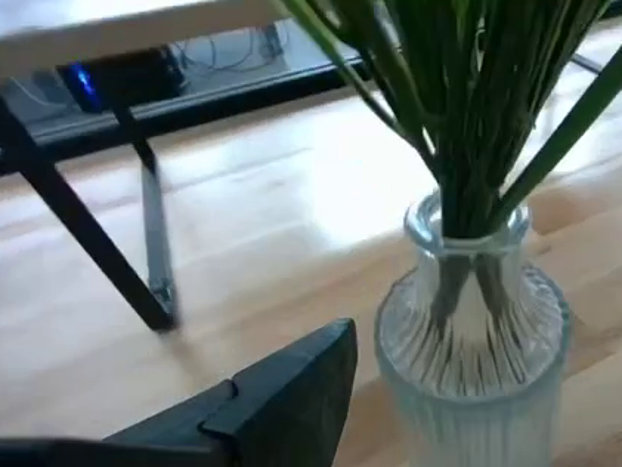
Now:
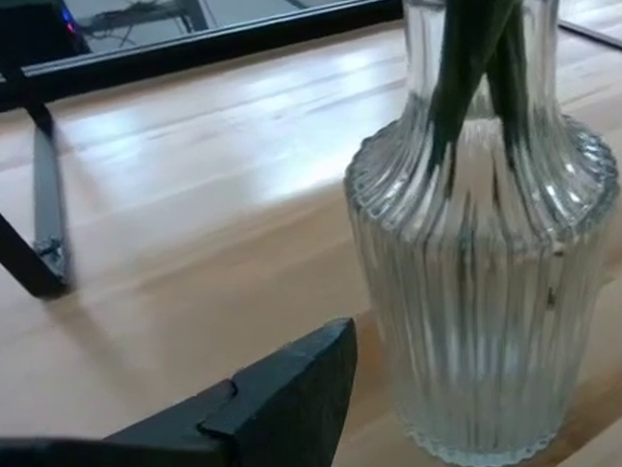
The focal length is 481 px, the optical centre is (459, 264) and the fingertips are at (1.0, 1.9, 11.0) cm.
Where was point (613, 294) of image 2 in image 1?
[610, 369]
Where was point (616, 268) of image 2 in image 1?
[617, 342]
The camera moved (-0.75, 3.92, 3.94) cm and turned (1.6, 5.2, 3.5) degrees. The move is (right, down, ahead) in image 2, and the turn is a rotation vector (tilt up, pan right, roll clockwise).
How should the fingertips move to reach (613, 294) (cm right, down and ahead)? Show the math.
Same point in image 1: (610, 369)
Lens distortion: small
With the camera's turn undone = (610, 369) rotated by (-1.6, -5.2, -3.5) degrees = (570, 372)
Shift in y = 372 − 294 = 78 px
Pixels from centre = 372 − 264 = 108 px
Depth = (focal length × move down − pixels from centre × move ahead) / shift = (481 × 3.92 − 108 × 3.94) / 78 = (1885.52 − 425.52) / 78 = 1460 / 78 = 18.7 cm
Right of the camera = (x − centre x) × depth / focal length = (613 − 459) × 18.7 / 481 = 6.0 cm
Down from the camera = (y − centre y) × depth / focal length = (294 − 264) × 18.7 / 481 = 1.2 cm
Offset = (right, down, depth) − fingertips = (6.0, 1.2, 18.7) − (1.0, 1.9, 11.0) = (5.0, -0.7, 7.7) cm
Between the fingers? no
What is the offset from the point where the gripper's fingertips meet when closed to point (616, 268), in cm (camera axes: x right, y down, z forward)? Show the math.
Same point in image 1: (617, 342)
Lens distortion: small
With the camera's turn undone = (617, 342) rotated by (-1.6, -5.2, -3.5) degrees = (575, 345)
Shift in y = 345 − 268 = 77 px
Pixels from centre = 345 − 264 = 81 px
Depth = (focal length × move down − pixels from centre × move ahead) / shift = (481 × 3.92 − 81 × 3.94) / 77 = (1885.52 − 319.14) / 77 = 1566.38 / 77 = 20.3 cm
Right of the camera = (x − centre x) × depth / focal length = (616 − 459) × 20.3 / 481 = 6.6 cm
Down from the camera = (y − centre y) × depth / focal length = (268 − 264) × 20.3 / 481 = 0.2 cm
Offset = (right, down, depth) − fingertips = (6.6, 0.2, 20.3) − (1.0, 1.9, 11.0) = (5.6, -1.7, 9.3) cm
Between the fingers? no
